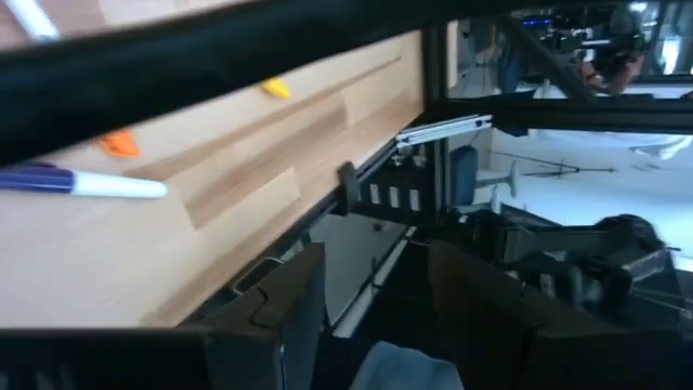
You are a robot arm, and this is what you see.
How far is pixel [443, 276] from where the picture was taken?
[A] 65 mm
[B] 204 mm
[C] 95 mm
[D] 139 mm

[C] 95 mm

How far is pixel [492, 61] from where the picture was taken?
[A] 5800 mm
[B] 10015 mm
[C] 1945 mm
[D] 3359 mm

[D] 3359 mm

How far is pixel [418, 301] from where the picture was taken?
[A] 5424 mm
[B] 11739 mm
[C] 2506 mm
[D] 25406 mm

[C] 2506 mm

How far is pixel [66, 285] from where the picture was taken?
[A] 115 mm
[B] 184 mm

[B] 184 mm

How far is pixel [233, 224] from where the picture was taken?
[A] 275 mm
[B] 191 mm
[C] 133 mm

[A] 275 mm

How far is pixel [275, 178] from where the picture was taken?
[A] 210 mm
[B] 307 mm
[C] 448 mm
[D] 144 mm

[B] 307 mm

